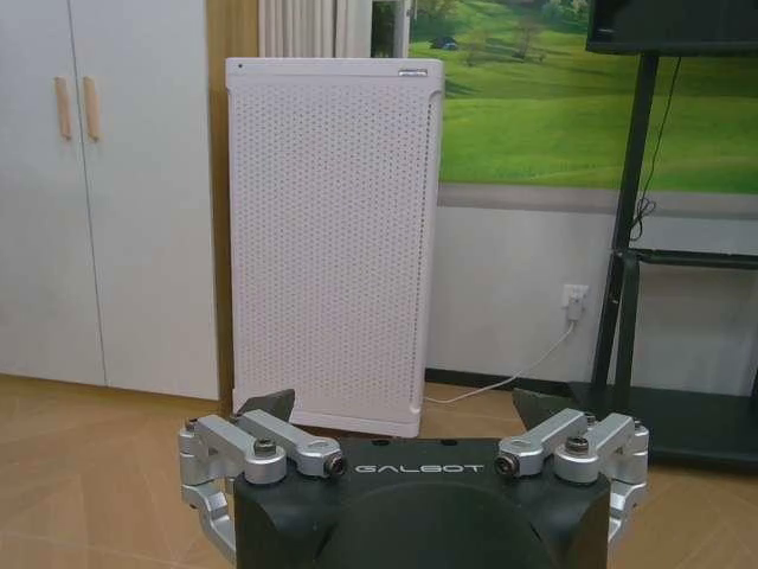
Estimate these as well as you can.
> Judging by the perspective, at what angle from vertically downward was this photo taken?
~77 deg
